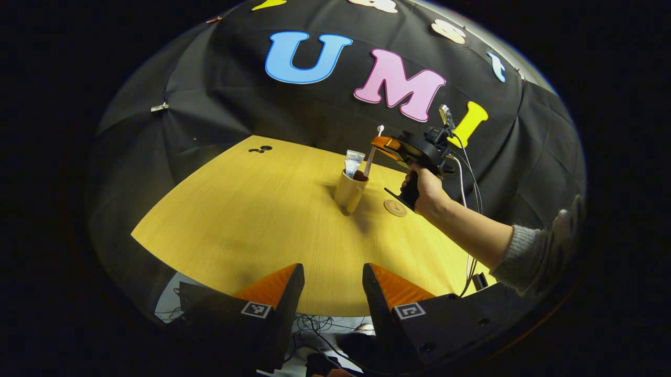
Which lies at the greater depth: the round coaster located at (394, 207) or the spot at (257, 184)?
The round coaster located at (394, 207).
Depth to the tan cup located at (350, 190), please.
45.1 cm.
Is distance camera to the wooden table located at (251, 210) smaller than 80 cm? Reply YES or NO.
YES.
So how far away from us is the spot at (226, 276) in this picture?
21.4 cm.
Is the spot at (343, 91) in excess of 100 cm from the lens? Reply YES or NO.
NO.
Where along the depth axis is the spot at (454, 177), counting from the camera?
81.6 cm.
